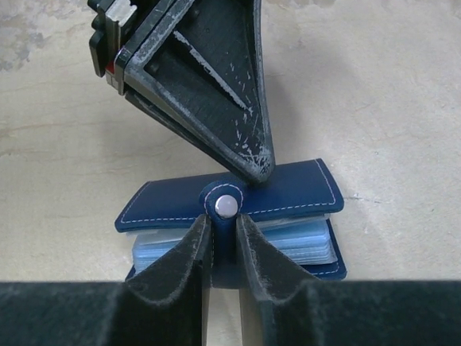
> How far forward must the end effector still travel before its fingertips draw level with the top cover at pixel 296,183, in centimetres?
Roughly 2.9 cm.
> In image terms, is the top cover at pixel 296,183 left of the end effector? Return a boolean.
False
